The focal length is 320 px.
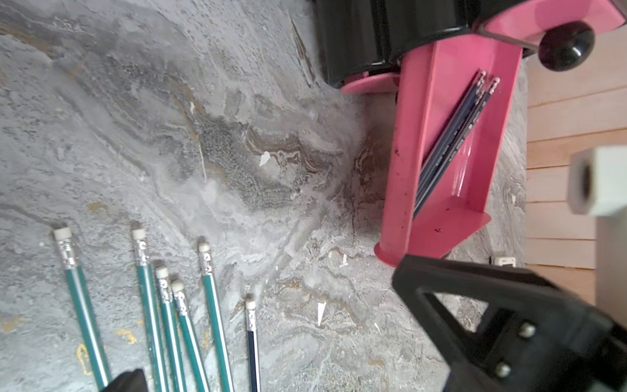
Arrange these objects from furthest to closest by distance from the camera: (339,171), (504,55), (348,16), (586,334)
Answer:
1. (504,55)
2. (339,171)
3. (348,16)
4. (586,334)

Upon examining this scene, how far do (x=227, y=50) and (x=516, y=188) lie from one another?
59.9 centimetres

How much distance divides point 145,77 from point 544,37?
0.874ft

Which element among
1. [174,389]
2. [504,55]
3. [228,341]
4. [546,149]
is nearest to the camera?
[174,389]

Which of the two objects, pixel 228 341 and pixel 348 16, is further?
pixel 348 16

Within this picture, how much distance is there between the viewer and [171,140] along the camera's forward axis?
7.60 inches

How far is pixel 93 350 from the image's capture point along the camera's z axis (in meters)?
0.16

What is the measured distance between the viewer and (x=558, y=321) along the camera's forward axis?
0.14 metres

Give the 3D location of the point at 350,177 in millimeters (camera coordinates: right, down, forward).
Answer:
(34, -16, 304)

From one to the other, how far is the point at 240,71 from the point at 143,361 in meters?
0.18

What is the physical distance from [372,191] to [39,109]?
0.865 feet

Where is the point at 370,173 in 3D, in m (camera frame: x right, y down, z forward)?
(0.057, -0.021, 0.326)

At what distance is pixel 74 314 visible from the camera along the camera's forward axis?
0.516 feet

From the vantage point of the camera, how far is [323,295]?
275 mm

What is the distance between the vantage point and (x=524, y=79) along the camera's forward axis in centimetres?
67.4

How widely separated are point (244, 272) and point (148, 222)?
0.07m

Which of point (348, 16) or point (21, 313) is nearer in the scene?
point (21, 313)

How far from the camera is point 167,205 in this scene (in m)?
0.19

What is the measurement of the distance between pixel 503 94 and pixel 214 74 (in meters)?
0.28

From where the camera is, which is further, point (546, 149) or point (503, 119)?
point (546, 149)

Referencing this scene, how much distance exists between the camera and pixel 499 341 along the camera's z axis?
0.16 m

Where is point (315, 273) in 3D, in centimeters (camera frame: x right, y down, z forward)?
(0.1, 6.1, 27.0)

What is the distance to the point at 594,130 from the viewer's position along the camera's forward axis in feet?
2.08
